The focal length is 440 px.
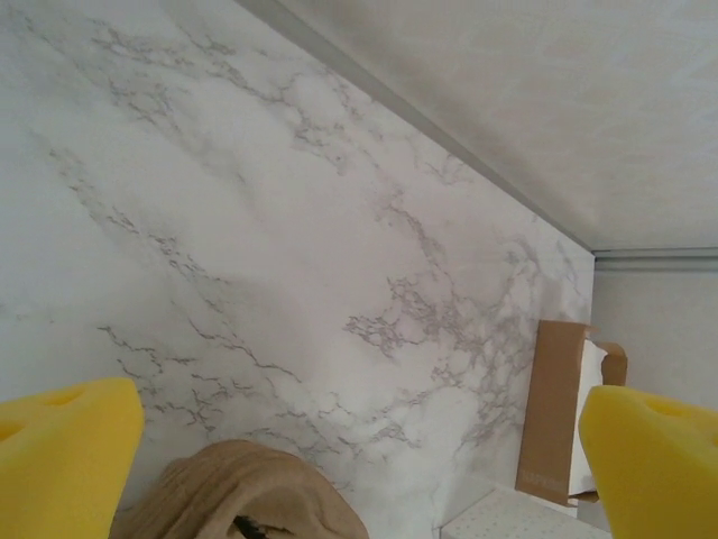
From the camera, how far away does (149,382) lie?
211 mm

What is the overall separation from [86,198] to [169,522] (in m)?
0.137

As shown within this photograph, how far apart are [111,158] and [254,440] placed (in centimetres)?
16.7

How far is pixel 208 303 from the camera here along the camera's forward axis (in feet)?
0.761

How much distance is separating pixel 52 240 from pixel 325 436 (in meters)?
0.197

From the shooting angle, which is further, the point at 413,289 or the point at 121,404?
the point at 413,289

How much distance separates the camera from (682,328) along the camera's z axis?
26.92 inches

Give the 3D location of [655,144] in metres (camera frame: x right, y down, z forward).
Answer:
(0.261, -0.108, 0.380)

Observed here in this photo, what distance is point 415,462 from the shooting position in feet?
1.198

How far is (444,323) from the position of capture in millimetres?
397

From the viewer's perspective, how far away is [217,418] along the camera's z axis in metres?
0.236

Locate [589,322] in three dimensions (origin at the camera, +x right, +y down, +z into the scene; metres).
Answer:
(0.372, 0.088, 0.701)

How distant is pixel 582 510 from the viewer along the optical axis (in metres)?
0.714

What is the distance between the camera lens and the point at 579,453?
576mm

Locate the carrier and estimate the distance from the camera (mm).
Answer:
(241, 494), 153 mm

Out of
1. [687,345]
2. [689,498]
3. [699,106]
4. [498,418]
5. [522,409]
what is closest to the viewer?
[689,498]

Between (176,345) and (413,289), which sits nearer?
(176,345)

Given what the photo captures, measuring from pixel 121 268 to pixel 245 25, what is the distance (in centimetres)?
15.2
